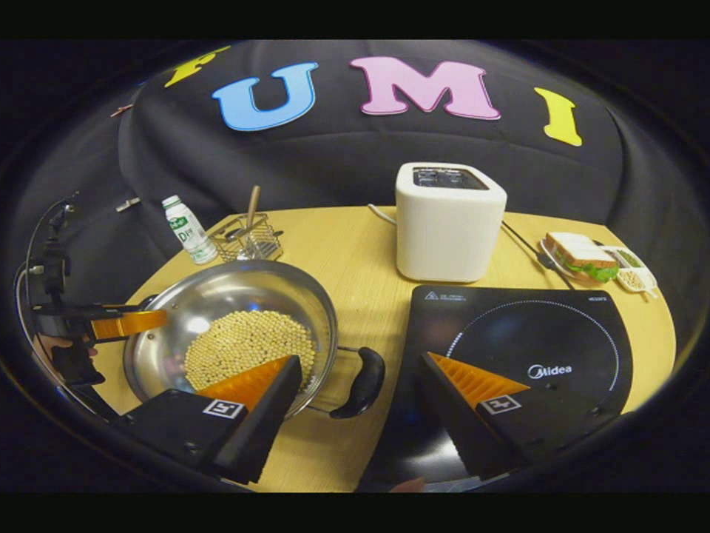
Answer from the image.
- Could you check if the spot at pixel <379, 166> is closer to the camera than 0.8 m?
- yes
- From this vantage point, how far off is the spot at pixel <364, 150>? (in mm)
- 534 mm
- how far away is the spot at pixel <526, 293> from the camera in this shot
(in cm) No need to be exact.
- 20 cm
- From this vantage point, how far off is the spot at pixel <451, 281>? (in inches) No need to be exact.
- 11 in
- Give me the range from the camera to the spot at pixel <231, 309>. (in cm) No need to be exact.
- 27 cm
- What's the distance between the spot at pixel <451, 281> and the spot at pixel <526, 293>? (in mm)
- 113 mm
